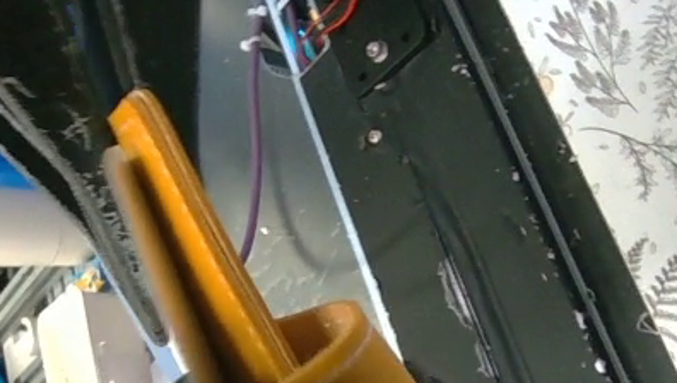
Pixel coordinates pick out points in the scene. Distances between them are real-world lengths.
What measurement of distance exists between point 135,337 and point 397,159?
333 mm

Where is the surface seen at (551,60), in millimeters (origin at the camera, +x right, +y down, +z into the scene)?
(115, -70, 416)

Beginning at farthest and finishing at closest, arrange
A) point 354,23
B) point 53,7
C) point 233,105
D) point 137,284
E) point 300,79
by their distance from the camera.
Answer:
point 233,105 > point 300,79 > point 354,23 > point 137,284 > point 53,7

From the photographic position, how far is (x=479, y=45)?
0.45 m

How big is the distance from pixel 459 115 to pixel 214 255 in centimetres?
36.1

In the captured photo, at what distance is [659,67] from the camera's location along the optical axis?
375 millimetres

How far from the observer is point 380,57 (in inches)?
19.43

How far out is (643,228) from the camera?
371mm

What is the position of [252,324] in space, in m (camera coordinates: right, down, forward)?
(-0.013, 0.020, 0.108)

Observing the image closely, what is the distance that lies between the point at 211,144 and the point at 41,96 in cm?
51.3

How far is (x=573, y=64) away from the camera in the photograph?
40.7cm

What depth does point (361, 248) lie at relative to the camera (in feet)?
1.63

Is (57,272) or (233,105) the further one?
(57,272)

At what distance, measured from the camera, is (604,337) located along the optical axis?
0.38m

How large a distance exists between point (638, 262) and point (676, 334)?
0.04 meters

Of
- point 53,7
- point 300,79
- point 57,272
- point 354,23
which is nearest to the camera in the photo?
point 53,7

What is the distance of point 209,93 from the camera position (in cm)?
63.4

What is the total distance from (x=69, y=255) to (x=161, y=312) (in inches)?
26.26

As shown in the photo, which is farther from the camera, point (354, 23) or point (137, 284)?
point (354, 23)

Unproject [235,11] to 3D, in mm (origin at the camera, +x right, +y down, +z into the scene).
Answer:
(-84, -144, 616)

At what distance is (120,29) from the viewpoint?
0.393 feet

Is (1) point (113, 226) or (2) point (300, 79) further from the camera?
(2) point (300, 79)

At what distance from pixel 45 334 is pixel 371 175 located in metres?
0.39
